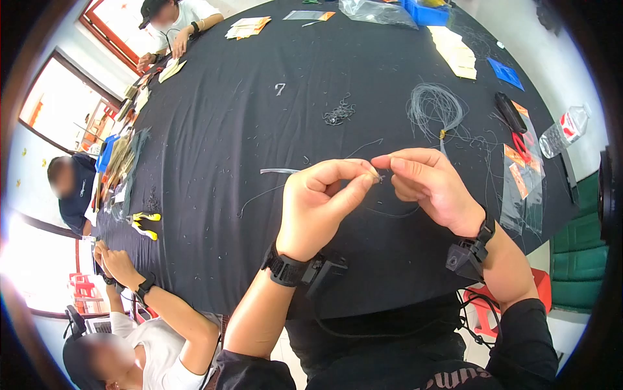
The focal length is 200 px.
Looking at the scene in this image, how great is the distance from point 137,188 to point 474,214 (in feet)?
2.521

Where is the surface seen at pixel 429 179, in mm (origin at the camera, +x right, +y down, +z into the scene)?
(119, -17, 174)

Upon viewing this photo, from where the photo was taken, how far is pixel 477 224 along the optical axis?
0.171m

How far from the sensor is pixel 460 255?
0.168 meters

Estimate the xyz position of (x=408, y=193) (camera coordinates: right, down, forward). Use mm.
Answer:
(119, -3, 221)

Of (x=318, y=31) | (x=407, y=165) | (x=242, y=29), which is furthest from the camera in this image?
(x=242, y=29)

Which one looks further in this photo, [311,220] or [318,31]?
[318,31]

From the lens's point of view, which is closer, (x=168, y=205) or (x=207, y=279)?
(x=207, y=279)

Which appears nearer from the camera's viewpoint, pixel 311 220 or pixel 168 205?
pixel 311 220

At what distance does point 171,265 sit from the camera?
0.337 metres

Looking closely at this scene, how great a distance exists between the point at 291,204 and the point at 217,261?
223 mm

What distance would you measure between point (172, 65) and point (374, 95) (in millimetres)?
842

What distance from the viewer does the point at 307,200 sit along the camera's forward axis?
186mm

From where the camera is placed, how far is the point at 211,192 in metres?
0.355

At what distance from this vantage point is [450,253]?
180 millimetres

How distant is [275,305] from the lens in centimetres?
21.8

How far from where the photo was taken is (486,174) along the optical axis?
0.835 feet

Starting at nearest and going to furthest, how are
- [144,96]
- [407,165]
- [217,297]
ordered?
[407,165] → [217,297] → [144,96]

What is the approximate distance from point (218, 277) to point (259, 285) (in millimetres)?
145

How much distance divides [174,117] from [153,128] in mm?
119

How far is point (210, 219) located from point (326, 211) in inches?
10.12

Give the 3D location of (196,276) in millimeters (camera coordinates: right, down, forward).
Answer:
(-225, 157, 318)

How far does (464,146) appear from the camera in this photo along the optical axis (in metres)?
0.274
